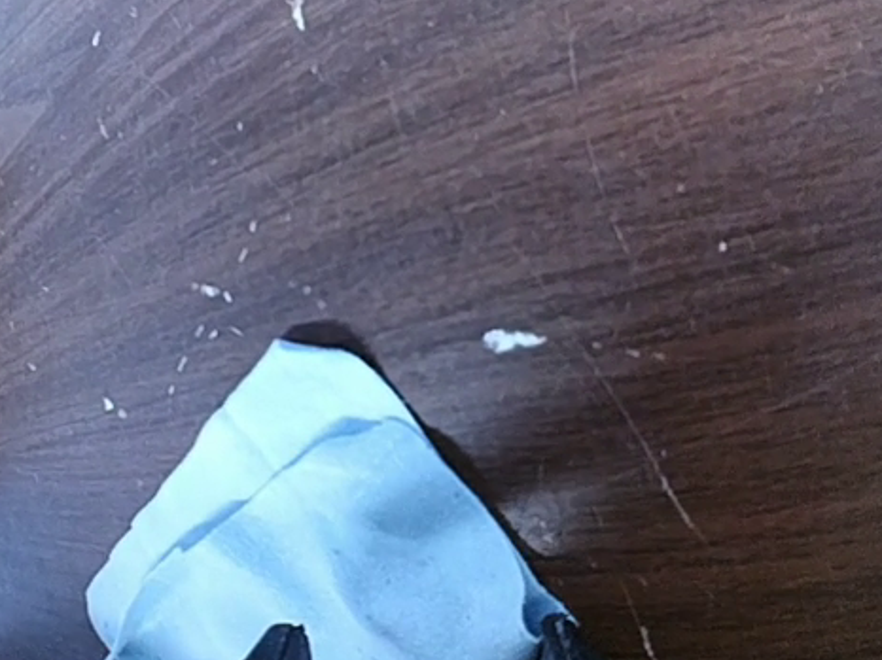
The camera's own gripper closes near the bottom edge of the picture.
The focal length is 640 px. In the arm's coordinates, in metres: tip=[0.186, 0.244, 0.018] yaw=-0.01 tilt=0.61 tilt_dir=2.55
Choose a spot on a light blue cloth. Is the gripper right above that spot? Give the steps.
Light blue cloth: pixel (313, 511)
Where the gripper would land: (440, 635)
Error right in the picture ≈ -0.026 m
Error up in the picture ≈ 0.018 m
Picture right, in the arm's axes = (cos(yaw), sin(yaw)) = (cos(-0.01), sin(-0.01)) = (1.000, -0.010)
Picture up, in the arm's axes = (-sin(yaw), cos(yaw)) = (0.010, 1.000)
Move = error right × picture right + error up × picture up = -0.026 × (1.000, -0.010) + 0.018 × (0.010, 1.000) = (-0.026, 0.018) m
New position = tip + move = (0.186, 0.244) + (-0.026, 0.018) = (0.160, 0.262) m
Length of the move = √((-0.026)² + 0.018²) = 0.032 m
Lined up (within 0.02 m)? 0.032 ≥ 0.02, so no
